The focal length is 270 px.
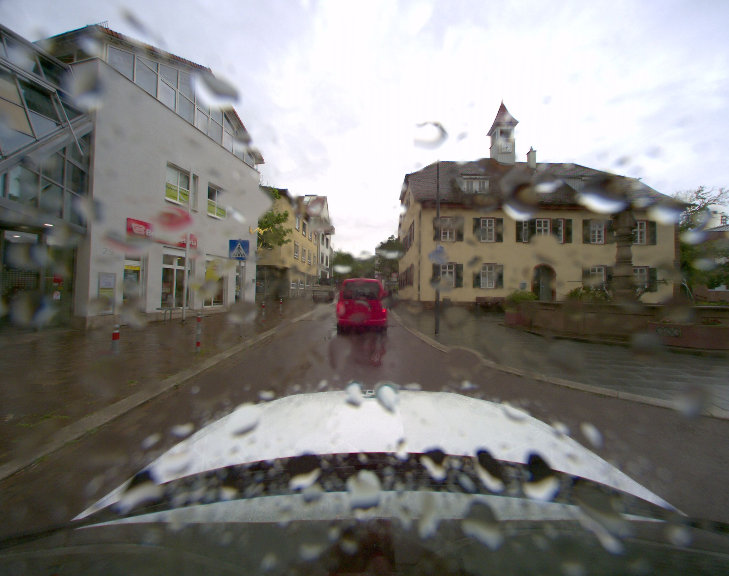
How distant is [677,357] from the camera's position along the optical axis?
19.4 feet

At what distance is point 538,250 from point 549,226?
6.17 feet

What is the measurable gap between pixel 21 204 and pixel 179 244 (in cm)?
542

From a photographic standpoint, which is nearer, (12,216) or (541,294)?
(12,216)

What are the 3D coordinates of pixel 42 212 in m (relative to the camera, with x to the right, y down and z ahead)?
(-8.22, -1.84, 6.86)

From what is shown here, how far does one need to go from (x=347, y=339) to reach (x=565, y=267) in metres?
16.9

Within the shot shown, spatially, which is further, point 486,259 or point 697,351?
point 486,259

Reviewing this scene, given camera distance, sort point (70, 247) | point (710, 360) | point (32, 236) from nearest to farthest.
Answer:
point (710, 360) → point (70, 247) → point (32, 236)

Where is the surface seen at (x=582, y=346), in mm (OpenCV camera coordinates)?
(5163, 1451, 6629)

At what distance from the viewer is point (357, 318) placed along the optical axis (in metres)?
8.65

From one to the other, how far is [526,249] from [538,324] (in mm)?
10066

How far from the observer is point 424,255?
18.2 meters

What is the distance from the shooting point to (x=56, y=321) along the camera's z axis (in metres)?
9.13

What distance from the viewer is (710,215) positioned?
23.3 m

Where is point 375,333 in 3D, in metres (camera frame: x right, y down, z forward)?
(0.19, 1.49, 8.71)

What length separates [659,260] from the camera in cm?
1789

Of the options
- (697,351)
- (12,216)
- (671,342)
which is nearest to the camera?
(697,351)

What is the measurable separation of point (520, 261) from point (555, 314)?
10.2 metres

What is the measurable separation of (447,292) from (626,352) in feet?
35.8

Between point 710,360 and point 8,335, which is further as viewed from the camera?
point 8,335

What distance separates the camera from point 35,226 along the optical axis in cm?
793

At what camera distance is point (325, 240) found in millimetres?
47089

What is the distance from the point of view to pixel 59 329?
8.32 metres
